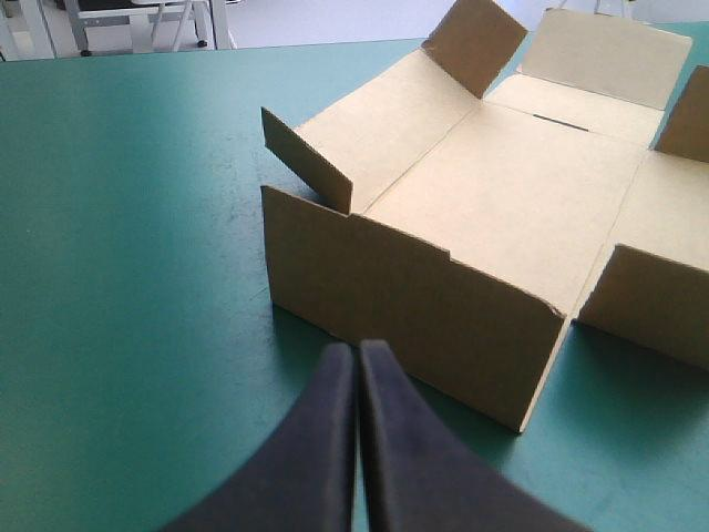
(1) left or right to line up w/ the box seen at <485, 221>?
Solution: right
(2) In gripper-forward terms, how far away is the box seen at <485, 221> from the tips? Round it.
Solution: 31 centimeters
